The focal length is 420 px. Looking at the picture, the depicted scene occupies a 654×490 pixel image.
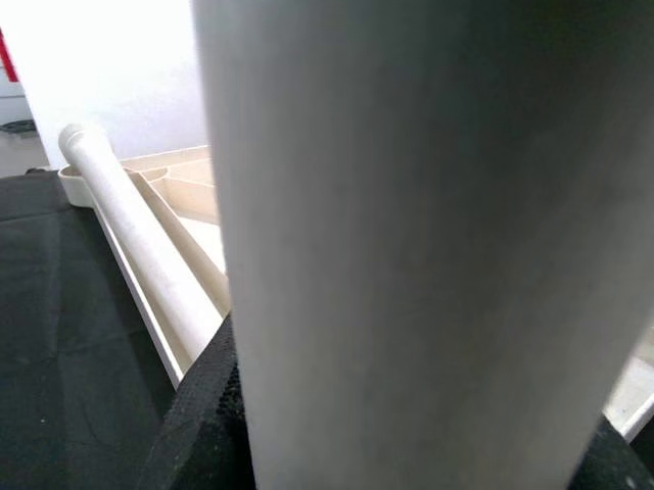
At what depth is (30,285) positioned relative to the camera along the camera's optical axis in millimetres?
312

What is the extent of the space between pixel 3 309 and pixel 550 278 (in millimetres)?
347

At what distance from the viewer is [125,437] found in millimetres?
204

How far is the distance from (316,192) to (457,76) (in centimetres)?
2.0

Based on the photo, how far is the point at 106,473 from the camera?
18.8cm

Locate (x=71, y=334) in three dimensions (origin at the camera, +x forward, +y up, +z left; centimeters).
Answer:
(26.8, -6.1, 16.6)

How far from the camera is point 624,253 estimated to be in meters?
0.050

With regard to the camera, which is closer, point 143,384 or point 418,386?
point 418,386

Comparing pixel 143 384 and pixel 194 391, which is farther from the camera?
pixel 143 384

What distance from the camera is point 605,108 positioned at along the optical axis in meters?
0.042

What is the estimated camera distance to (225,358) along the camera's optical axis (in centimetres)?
7.2

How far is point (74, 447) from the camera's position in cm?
19.8

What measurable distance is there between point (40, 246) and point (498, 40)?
1.378 feet

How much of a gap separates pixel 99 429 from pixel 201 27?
22.3 cm

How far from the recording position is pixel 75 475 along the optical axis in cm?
18.6

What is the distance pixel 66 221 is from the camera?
1.321ft

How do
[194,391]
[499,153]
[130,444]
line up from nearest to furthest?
[499,153] < [194,391] < [130,444]

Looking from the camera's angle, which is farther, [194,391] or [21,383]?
[21,383]

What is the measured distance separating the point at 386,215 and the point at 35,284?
0.353m

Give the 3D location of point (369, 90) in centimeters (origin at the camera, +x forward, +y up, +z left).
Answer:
(4.3, 1.6, -0.5)

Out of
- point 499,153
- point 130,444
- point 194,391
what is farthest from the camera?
point 130,444

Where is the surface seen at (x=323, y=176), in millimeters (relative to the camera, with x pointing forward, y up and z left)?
(48, 8, 0)
